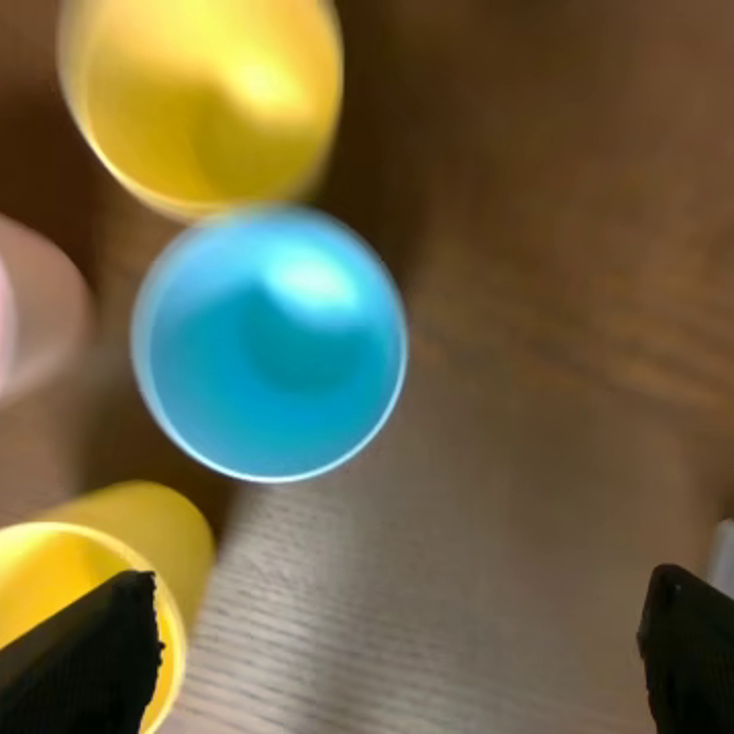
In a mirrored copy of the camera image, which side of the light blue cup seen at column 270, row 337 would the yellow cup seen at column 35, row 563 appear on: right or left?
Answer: right
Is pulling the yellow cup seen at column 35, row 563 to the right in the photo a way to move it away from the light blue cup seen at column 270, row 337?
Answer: no
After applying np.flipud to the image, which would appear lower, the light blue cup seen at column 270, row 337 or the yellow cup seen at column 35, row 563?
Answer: the light blue cup
